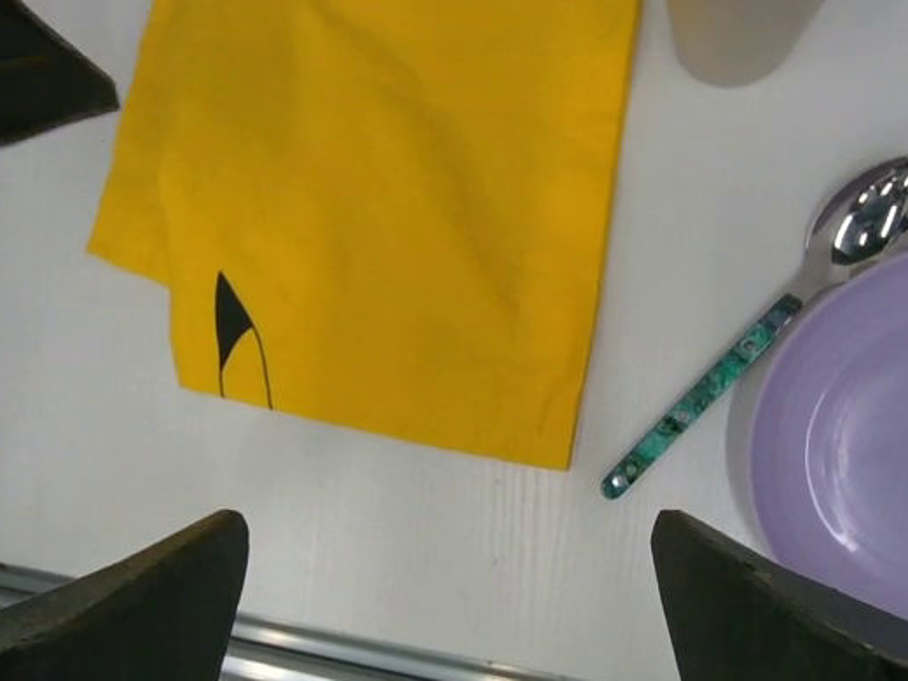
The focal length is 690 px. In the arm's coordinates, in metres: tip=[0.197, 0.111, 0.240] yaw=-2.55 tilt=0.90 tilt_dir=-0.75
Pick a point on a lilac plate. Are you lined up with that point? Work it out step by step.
Lilac plate: at (889, 426)
Spot straight below the gripper: (566, 460)
Error right in the image ≈ 0.155 m
Error up in the image ≈ 0.020 m
Image right, in the arm's axes = (cos(yaw), sin(yaw)) = (cos(-2.55), sin(-2.55)) = (-0.830, -0.558)
Image up, in the arm's axes = (-sin(yaw), cos(yaw)) = (0.558, -0.830)
Move = error right × image right + error up × image up = 0.155 × (-0.830, -0.558) + 0.020 × (0.558, -0.830) = (-0.117, -0.103) m
Target = tip + move = (0.197, 0.111) + (-0.117, -0.103) = (0.080, 0.008) m
Length of the move = √((-0.117)² + (-0.103)²) = 0.156 m
Lined up (within 0.02 m)? 0.156 ≥ 0.02, so no
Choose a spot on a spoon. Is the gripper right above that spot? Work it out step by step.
Spoon: at (877, 217)
Spot straight below the gripper: (566, 460)
Error right in the image ≈ 0.142 m
Error up in the image ≈ 0.115 m
Image right, in the arm's axes = (cos(yaw), sin(yaw)) = (cos(-2.55), sin(-2.55)) = (-0.830, -0.558)
Image up, in the arm's axes = (-sin(yaw), cos(yaw)) = (0.558, -0.830)
Move = error right × image right + error up × image up = 0.142 × (-0.830, -0.558) + 0.115 × (0.558, -0.830) = (-0.054, -0.175) m
Target = tip + move = (0.197, 0.111) + (-0.054, -0.175) = (0.143, -0.064) m
Length of the move = √((-0.054)² + (-0.175)²) = 0.183 m
Lined up (within 0.02 m)? 0.183 ≥ 0.02, so no
